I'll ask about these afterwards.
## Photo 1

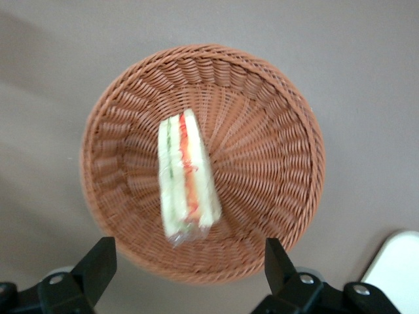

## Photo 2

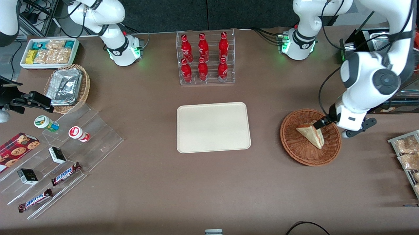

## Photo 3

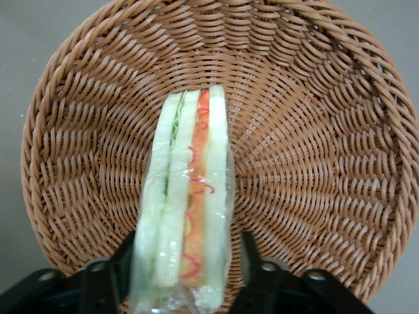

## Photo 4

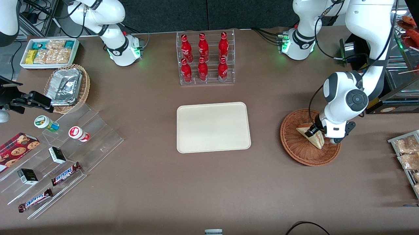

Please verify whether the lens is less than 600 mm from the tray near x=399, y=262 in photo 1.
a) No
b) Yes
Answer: b
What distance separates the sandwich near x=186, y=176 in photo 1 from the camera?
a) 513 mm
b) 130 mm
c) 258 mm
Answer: c
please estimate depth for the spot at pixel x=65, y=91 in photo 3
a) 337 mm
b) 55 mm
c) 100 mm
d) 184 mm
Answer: d
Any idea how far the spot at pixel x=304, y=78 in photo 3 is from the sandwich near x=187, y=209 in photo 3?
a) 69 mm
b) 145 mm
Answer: b
